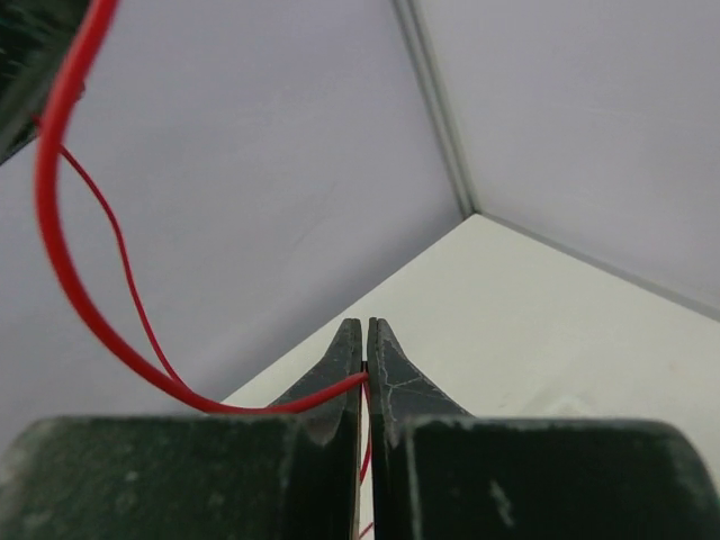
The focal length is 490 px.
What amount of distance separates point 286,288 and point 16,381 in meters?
0.40

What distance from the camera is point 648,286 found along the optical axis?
647 millimetres

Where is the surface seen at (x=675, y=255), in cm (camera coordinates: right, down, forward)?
(39.6, -1.8, 59.8)

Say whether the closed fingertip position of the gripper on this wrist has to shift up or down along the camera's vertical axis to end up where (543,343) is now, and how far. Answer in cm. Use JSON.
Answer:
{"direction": "down", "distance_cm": 8.1}

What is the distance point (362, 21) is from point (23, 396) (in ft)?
2.38

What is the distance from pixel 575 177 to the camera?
0.66 m

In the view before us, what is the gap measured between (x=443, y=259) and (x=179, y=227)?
436mm

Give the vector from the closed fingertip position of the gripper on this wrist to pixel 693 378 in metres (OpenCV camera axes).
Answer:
(0.372, 0.104, 0.382)

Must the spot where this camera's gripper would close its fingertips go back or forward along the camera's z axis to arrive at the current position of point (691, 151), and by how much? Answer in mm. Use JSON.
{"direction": "forward", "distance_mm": 350}

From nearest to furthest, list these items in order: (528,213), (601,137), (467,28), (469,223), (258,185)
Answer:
(601,137) < (467,28) < (258,185) < (528,213) < (469,223)

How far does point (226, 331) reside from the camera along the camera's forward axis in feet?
2.64

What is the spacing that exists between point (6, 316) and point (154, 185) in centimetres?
25.5

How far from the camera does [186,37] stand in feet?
2.02

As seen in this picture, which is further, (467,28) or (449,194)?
(449,194)

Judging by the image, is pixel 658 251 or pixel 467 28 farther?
pixel 467 28

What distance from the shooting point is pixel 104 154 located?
0.62m

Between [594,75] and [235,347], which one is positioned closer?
[594,75]

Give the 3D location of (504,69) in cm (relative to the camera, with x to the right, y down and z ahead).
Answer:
(19.7, -27.3, 65.4)

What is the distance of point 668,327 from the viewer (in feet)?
1.94

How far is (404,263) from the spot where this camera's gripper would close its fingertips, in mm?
793

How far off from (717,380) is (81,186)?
786 millimetres

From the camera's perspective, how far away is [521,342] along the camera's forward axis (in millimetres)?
658

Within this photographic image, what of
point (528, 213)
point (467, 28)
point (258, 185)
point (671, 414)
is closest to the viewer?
point (671, 414)

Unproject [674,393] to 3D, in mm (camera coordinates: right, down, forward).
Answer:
(350, 137, 528)

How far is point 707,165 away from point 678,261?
0.15 metres

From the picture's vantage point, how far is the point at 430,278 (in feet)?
2.72

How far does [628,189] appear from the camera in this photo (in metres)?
0.60
